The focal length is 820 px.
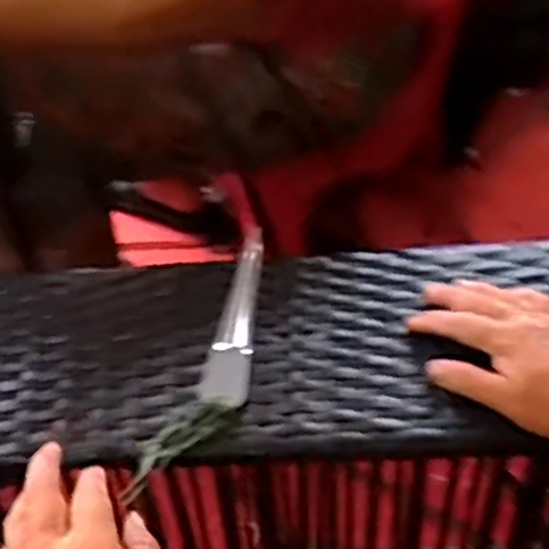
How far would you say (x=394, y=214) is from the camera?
135.9 cm

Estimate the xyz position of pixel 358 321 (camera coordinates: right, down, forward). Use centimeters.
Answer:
(6.1, 3.4, 59.6)

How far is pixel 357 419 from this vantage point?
1.745ft

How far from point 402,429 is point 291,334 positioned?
0.358ft

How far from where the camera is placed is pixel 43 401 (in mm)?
564

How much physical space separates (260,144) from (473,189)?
578 millimetres

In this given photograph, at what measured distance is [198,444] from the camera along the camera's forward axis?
519mm

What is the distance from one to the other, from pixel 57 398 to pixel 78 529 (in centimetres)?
16.4

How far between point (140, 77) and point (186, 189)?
0.519m

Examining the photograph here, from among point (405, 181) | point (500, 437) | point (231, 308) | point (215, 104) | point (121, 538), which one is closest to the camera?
point (121, 538)

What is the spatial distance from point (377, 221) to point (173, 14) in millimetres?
612

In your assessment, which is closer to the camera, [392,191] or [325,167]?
[325,167]

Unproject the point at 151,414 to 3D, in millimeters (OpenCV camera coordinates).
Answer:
(-82, 94, 542)

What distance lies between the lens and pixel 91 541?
16.00 inches

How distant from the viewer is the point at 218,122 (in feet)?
3.064

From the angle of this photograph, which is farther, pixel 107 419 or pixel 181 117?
pixel 181 117

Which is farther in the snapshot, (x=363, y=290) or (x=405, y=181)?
(x=405, y=181)

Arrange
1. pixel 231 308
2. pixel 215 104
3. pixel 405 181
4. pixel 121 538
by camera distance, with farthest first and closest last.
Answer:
1. pixel 405 181
2. pixel 215 104
3. pixel 231 308
4. pixel 121 538

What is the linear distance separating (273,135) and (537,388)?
0.531 m

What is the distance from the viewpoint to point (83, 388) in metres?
0.566

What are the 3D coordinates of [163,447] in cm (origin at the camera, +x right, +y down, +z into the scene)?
(-7.1, 11.0, 51.2)

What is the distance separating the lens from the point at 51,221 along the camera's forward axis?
1.028m

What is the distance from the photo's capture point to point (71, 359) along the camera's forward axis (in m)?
0.580
